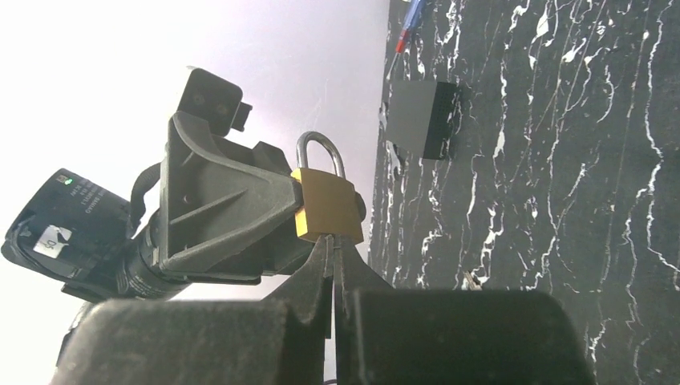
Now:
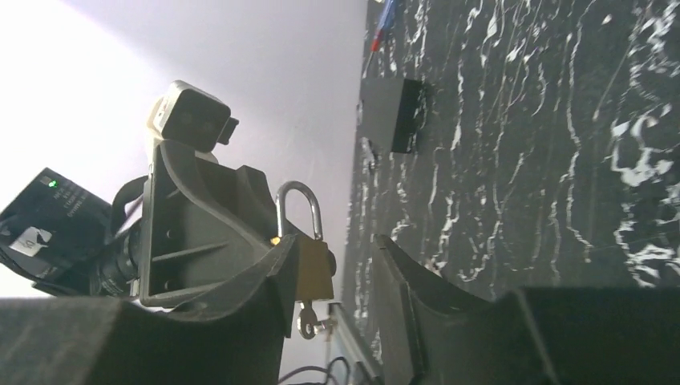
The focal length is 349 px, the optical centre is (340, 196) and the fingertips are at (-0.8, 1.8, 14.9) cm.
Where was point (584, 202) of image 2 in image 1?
[669, 221]
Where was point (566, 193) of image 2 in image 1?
[645, 210]
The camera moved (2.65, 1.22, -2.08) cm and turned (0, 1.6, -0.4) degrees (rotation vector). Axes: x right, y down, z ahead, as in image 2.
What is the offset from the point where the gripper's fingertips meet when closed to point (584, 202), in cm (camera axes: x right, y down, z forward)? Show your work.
Match in image 1: (669, 221)
Lens distortion: small
Without the rotation = (669, 221) rotated by (0, -1.6, 0.4) degrees = (651, 223)
Shift in x = 651 − 584 = 67 px
Pixels from centre = 651 − 340 = 311 px
Depth = (focal length × move right − pixels from centre × move ahead) ÷ shift = (349 × 2.65 − 311 × (-2.08)) ÷ 67 = (924.85 − (-646.88)) ÷ 67 = 1571.73 ÷ 67 = 23.5 cm
Right of the camera ≈ 16.7 cm
Down from the camera ≈ 0.4 cm
Offset = (right, down, depth) − fingertips = (16.7, 0.4, 23.5) − (-0.8, 1.8, 14.9) = (17.5, -1.4, 8.6) cm
If I closed now, would that point be between the fingertips? no
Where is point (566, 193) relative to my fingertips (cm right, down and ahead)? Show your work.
Match in image 1: (645, 210)
Lens distortion: small
Without the rotation = (645, 210) rotated by (0, -1.6, 0.4) degrees = (628, 212)
Shift in x = 628 − 566 = 62 px
Pixels from centre = 628 − 340 = 288 px
Depth = (focal length × move right − pixels from centre × move ahead) ÷ shift = (349 × 2.65 − 288 × (-2.08)) ÷ 62 = (924.85 − (-599.04)) ÷ 62 = 1523.89 ÷ 62 = 24.6 cm
Right of the camera ≈ 16.2 cm
Down from the camera ≈ -0.2 cm
Offset = (right, down, depth) − fingertips = (16.2, -0.2, 24.6) − (-0.8, 1.8, 14.9) = (17.0, -2.0, 9.7) cm
If I closed now, would that point be between the fingertips? no
